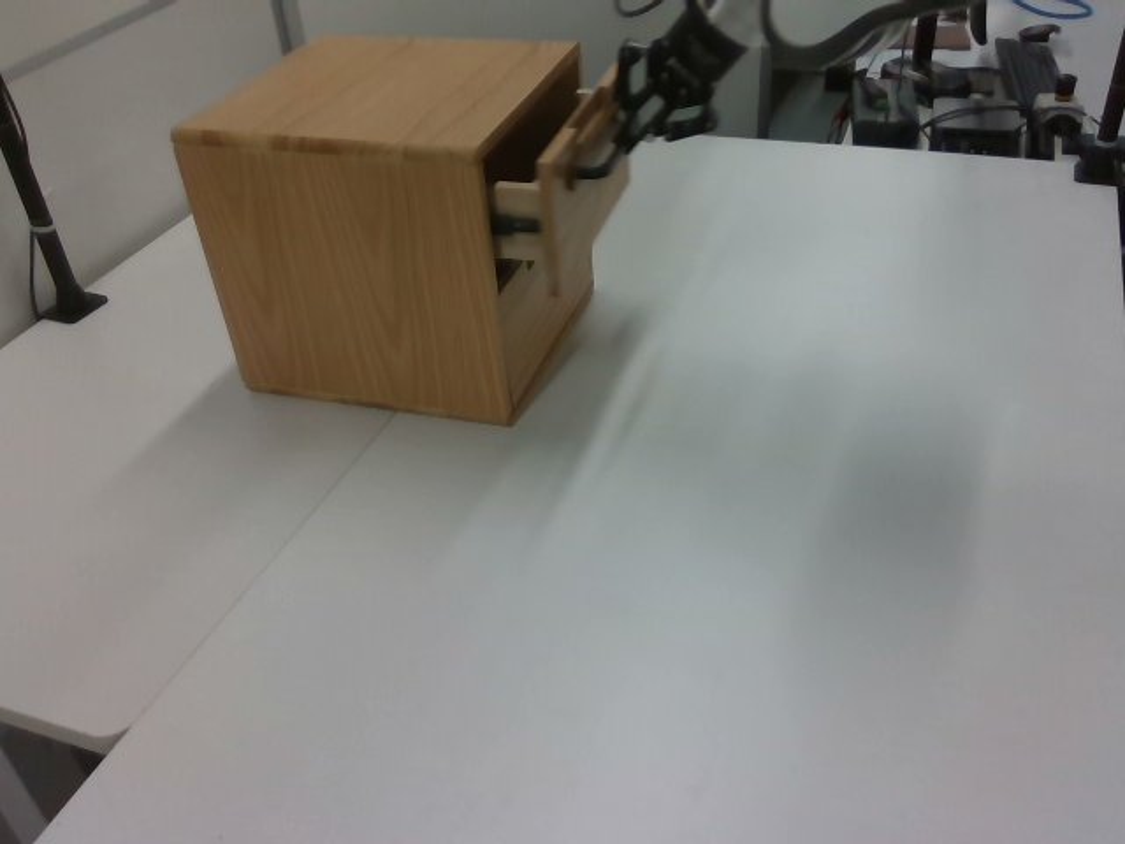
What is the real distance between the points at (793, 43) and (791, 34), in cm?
0.8
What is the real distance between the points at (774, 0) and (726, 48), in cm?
14.9
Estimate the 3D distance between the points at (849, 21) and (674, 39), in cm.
23.2
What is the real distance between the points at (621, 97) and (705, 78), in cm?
10.1
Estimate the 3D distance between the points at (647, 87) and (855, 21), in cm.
28.1
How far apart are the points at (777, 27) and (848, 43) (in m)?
0.062
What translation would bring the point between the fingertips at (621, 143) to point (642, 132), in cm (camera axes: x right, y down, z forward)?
2.2, -0.4, -2.8
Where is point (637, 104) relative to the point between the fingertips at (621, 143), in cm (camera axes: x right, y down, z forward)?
1.4, -2.9, -4.8
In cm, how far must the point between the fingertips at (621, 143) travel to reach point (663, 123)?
6.1
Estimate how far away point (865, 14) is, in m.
0.895
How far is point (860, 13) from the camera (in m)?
0.895
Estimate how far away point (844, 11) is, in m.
0.897
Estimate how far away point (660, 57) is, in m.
1.115
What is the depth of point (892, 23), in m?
0.896
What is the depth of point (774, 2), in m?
0.923
